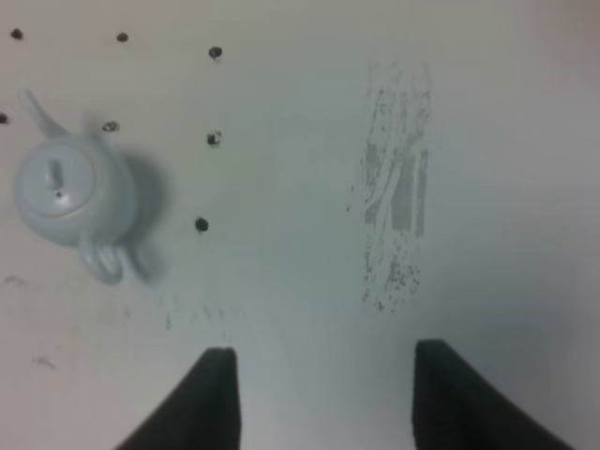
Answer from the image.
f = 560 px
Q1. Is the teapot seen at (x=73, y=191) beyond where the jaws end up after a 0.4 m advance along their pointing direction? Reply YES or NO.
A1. NO

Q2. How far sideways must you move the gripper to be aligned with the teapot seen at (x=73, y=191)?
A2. Left 0.139 m

